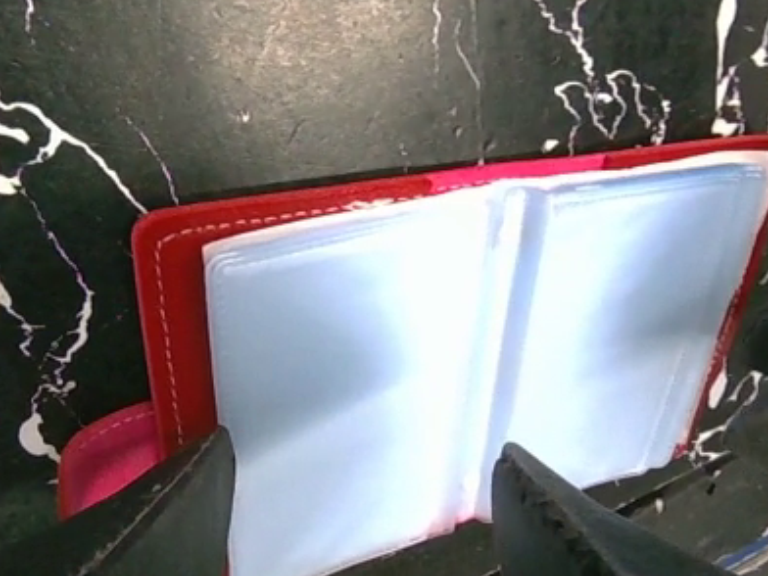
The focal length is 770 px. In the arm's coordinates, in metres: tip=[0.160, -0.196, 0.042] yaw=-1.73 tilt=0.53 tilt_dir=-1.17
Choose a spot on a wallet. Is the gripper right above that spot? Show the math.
Wallet: pixel (375, 332)
Spot straight below the gripper: (326, 407)
Offset right in the picture ≈ 0.011 m
Offset up in the picture ≈ 0.016 m
Picture right, in the arm's axes = (cos(yaw), sin(yaw)) = (cos(-1.73), sin(-1.73)) = (-0.159, -0.987)
Picture up, in the arm's axes = (-sin(yaw), cos(yaw)) = (0.987, -0.159)
Move = offset right × picture right + offset up × picture up = 0.011 × (-0.159, -0.987) + 0.016 × (0.987, -0.159) = (0.014, -0.013) m
New position = tip + move = (0.160, -0.196) + (0.014, -0.013) = (0.174, -0.209) m
Distance to move = √(0.014² + (-0.013)²) = 0.019 m
Lined up (within 0.02 m)? 0.019 < 0.02, so yes
